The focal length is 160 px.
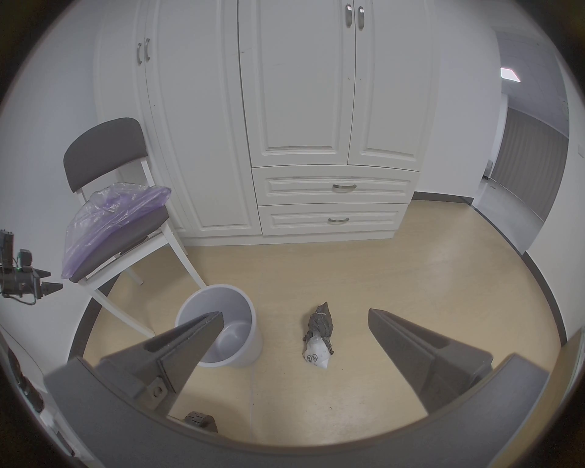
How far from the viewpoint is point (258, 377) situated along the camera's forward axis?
1.335ft

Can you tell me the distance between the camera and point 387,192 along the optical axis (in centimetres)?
68.7

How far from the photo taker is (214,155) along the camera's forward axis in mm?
560

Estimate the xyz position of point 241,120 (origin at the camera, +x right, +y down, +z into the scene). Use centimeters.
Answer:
(-18.4, -41.5, 48.3)

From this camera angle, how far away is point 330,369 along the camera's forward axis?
1.391 ft

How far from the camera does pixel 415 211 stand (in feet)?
3.793

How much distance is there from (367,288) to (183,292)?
0.875 meters

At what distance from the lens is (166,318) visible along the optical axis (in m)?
0.541

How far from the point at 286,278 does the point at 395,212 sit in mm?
674

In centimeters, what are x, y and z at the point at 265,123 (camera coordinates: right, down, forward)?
(-9.9, -40.2, 49.9)

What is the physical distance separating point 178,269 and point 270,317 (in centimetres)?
59.4

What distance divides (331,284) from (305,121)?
0.676 meters

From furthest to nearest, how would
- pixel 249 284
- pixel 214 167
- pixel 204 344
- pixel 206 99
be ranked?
pixel 249 284, pixel 214 167, pixel 206 99, pixel 204 344

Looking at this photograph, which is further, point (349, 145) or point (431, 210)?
point (431, 210)

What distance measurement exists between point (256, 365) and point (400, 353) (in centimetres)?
57.6

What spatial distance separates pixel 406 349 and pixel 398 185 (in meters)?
0.816

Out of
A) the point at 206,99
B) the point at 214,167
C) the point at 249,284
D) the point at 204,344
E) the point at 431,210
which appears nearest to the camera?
the point at 204,344

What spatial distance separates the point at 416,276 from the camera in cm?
67.8

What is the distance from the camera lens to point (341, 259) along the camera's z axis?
2.636 feet

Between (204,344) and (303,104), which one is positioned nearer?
(204,344)

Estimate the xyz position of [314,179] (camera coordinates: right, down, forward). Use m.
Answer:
(0.095, -0.232, 0.645)

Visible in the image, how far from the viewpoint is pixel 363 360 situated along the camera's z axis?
1.418 ft
